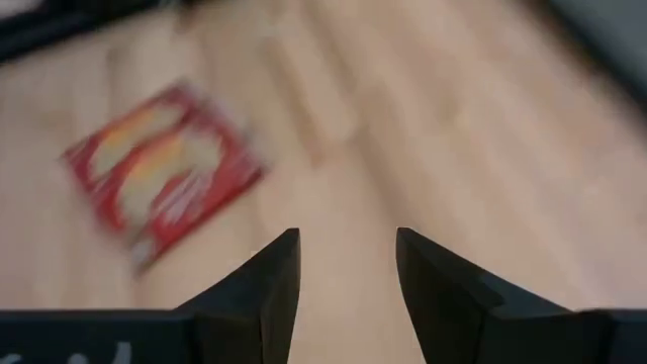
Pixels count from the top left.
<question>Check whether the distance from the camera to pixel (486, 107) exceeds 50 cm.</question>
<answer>no</answer>
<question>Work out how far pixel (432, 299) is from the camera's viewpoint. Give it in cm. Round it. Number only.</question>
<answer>8</answer>
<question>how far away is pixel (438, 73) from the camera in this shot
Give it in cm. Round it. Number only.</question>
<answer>37</answer>
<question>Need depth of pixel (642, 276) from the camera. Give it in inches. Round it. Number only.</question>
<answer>11</answer>
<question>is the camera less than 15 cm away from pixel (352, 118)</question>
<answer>no</answer>
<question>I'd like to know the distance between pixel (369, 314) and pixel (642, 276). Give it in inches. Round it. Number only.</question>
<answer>9</answer>
